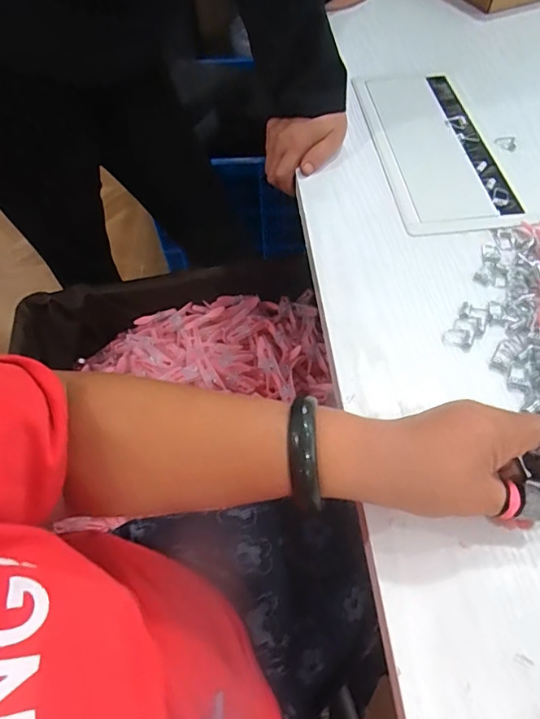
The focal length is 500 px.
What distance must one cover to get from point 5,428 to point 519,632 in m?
0.296

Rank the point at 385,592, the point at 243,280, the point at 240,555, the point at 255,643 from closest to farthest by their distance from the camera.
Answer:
the point at 385,592 → the point at 255,643 → the point at 240,555 → the point at 243,280

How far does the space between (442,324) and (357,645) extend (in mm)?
299

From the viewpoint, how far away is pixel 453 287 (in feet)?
1.400

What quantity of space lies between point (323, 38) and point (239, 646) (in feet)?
1.780

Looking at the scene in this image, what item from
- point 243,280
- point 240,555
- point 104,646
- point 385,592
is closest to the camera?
point 104,646

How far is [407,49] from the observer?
0.671 meters

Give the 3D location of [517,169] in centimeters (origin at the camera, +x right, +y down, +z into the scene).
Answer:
(25.9, -20.0, 51.5)

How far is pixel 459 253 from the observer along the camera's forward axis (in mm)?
450

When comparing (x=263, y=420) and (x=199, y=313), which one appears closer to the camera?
(x=263, y=420)

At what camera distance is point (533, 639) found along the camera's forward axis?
0.934 feet

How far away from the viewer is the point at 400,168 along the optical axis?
1.716 feet

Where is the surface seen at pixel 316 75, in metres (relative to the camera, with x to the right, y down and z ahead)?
(0.048, -0.291, 0.499)

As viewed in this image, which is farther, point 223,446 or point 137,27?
point 137,27

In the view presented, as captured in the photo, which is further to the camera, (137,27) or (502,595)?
(137,27)

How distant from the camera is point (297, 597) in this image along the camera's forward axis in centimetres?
44.2

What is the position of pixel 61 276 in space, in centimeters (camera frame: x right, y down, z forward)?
(-46.4, -18.6, 110.2)

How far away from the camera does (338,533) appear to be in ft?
1.563

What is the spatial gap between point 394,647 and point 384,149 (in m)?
0.473

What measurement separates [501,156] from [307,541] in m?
0.447

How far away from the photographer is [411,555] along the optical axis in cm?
31.3

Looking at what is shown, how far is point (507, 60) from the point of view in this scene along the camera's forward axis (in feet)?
2.141

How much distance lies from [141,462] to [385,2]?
823mm
